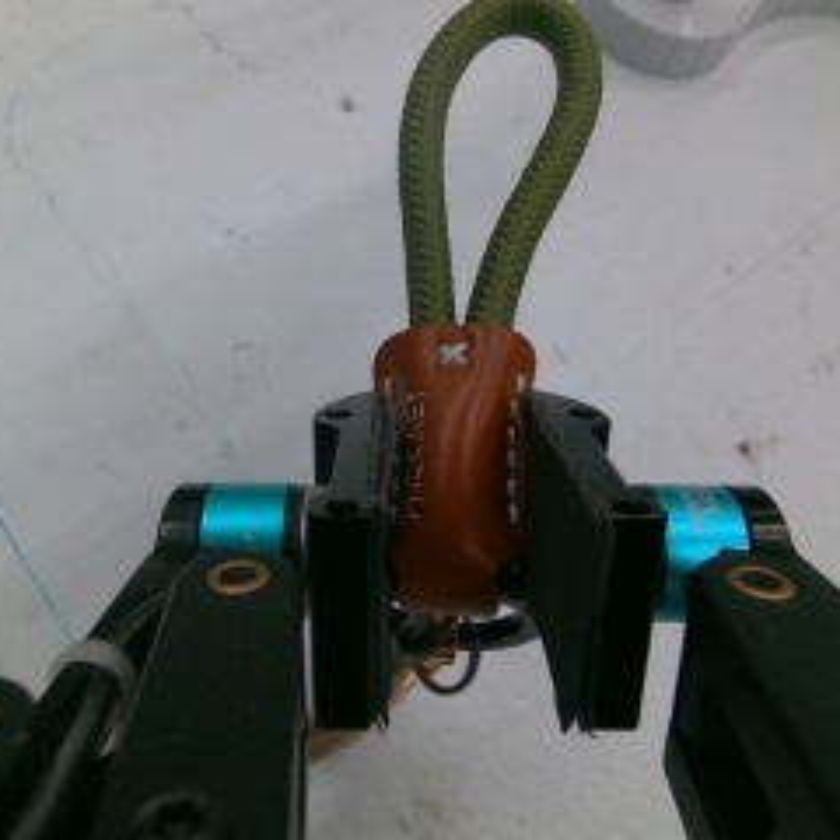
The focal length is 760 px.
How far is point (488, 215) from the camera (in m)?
0.227
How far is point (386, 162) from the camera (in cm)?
22.9
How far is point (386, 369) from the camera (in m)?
0.116
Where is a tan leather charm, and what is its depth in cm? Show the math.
Pixel: (456, 369)
Edge pixels: (455, 327), (455, 614)
Span in the image = 614 - 327 = 287 px
Actual span: about 4.1 cm
Distance = focal length * actual span / span in the image = 760 * 4.1 / 287 = 10.9 cm
